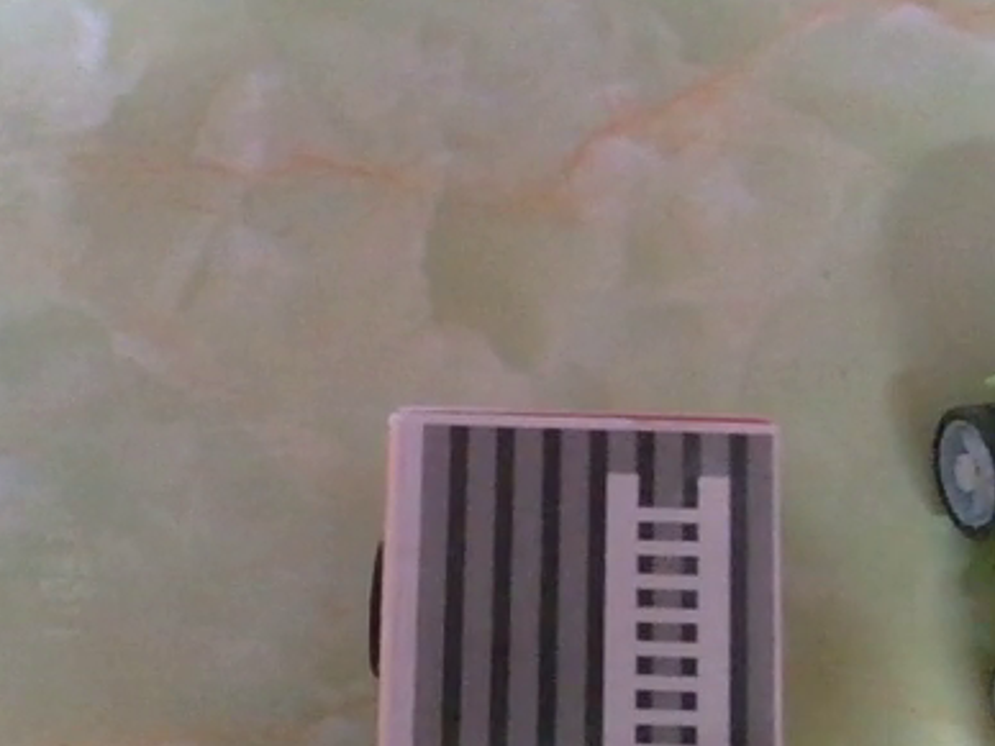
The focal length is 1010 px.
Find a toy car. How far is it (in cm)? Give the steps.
Location: (575, 616)
Opposite edges: (379, 715), (777, 718)
Apparent span = √((777 - 379)² + (718 - 715)²) = 398 px
Actual span ≈ 2.5 cm
Depth = focal length · actual span / apparent span = 1010 · 2.5 / 398 = 6.3 cm
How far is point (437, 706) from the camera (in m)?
0.06
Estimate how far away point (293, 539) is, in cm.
10.2
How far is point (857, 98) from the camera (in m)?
0.11
